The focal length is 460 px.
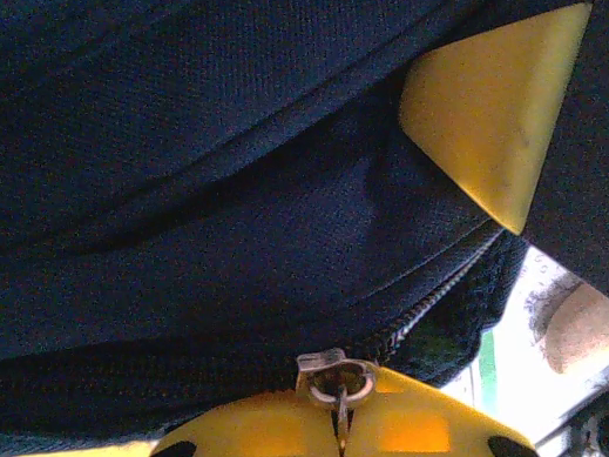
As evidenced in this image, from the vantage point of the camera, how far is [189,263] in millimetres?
89

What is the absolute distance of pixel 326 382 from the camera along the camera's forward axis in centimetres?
8.1

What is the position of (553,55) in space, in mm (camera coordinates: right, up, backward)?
(36, 25, -64)

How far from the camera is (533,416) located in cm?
36.0

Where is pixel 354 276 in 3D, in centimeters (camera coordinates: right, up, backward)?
(1.0, -1.0, -9.2)

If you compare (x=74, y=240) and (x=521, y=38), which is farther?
(x=74, y=240)

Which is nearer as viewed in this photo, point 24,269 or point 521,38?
point 521,38

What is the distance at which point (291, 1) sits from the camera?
84 mm

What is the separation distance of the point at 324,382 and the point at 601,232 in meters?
0.051

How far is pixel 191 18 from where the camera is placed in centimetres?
8.4

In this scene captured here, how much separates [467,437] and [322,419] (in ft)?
0.071

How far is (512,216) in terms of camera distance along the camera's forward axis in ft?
0.236

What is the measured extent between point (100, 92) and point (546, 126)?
0.250 ft

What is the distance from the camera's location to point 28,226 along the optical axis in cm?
8.8

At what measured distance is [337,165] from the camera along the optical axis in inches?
3.76

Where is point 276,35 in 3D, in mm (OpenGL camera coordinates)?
(-5, 36, -84)

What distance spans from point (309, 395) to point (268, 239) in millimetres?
30

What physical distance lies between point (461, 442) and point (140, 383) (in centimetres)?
6.2

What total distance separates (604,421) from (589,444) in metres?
0.028

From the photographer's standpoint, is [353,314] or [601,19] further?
[353,314]

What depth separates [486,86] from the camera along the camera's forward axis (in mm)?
74
